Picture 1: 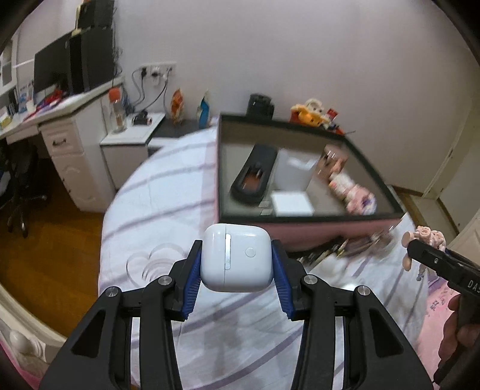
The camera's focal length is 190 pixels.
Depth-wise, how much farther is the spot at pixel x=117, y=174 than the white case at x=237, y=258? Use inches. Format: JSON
{"result_in": 34}
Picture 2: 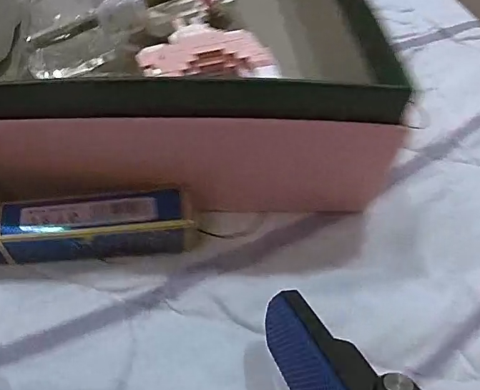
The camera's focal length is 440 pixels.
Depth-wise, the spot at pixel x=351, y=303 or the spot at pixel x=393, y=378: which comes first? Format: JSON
{"result": "spot at pixel x=393, y=378"}
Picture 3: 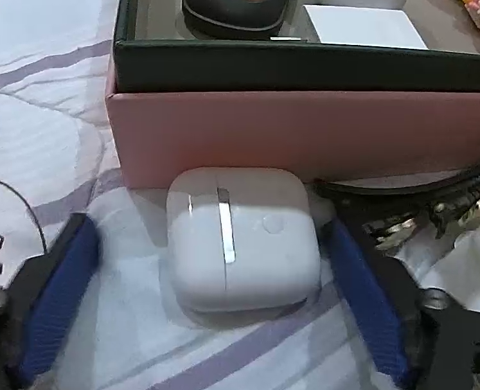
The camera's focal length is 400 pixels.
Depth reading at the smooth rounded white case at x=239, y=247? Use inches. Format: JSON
{"result_in": 4}
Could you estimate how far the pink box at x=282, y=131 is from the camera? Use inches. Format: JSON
{"result_in": 4}
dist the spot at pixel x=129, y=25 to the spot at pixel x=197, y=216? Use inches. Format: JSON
{"result_in": 2}
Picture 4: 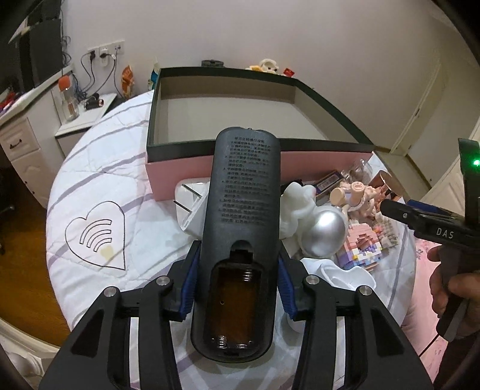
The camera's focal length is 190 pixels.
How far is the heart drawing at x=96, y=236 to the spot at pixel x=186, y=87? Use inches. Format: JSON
{"result_in": 11}
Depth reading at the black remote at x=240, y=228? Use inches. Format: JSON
{"result_in": 4}
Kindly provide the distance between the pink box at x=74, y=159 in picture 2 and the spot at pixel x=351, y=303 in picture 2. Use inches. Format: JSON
{"result_in": 4}
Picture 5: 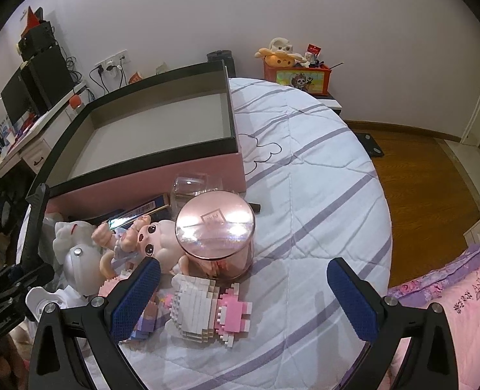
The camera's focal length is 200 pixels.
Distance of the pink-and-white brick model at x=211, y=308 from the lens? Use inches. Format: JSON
{"result_in": 4}
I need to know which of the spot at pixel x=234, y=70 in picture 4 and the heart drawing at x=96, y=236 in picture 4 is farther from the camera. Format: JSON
{"result": "spot at pixel x=234, y=70 in picture 4"}
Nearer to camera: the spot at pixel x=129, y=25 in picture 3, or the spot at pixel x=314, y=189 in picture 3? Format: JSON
{"result": "spot at pixel x=129, y=25 in picture 3"}
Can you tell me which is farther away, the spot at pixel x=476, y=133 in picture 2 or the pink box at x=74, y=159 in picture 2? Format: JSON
{"result": "spot at pixel x=476, y=133 in picture 2"}
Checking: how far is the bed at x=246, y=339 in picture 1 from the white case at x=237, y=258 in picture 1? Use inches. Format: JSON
{"result_in": 4}
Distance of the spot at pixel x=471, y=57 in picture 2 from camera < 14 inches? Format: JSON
{"result": true}
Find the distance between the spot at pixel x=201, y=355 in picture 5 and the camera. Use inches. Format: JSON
{"result_in": 4}
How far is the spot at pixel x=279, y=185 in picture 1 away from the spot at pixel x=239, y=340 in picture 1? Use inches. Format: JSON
{"result_in": 8}
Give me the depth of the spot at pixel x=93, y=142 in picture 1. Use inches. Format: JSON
{"result_in": 28}
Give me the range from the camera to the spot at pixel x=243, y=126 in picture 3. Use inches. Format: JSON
{"result_in": 4}
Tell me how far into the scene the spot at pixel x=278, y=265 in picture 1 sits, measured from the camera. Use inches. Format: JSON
{"result_in": 3}
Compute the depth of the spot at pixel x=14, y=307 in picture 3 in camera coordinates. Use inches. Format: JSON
{"result_in": 3}
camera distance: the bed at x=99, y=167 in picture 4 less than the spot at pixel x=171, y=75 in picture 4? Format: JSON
{"result": true}
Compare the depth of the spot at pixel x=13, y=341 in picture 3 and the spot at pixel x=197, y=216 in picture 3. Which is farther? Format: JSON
{"result": "spot at pixel x=197, y=216 in picture 3"}
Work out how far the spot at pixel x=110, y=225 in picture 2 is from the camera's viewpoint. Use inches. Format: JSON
{"result_in": 5}
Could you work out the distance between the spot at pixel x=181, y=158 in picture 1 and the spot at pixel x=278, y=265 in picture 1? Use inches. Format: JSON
{"result_in": 10}
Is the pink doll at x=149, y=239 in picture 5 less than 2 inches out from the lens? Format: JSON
{"result": false}
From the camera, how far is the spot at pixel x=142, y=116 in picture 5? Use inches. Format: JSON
{"result_in": 12}
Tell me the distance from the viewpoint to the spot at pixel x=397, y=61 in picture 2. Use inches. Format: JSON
{"result_in": 5}
